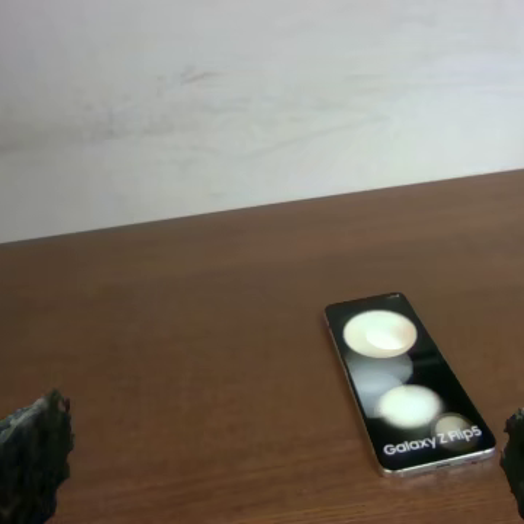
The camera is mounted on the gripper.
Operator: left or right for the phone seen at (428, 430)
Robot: right
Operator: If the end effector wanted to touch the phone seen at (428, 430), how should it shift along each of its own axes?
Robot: 3.2 inches to the right, 5.7 inches down, 5.6 inches forward
